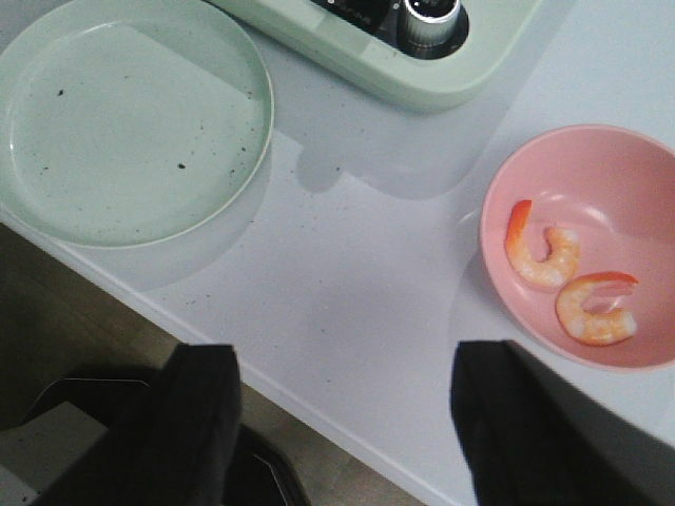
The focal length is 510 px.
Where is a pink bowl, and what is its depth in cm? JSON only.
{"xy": [598, 181], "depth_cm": 32.0}
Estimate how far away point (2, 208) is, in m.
0.328
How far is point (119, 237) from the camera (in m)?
0.319
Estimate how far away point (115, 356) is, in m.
1.087
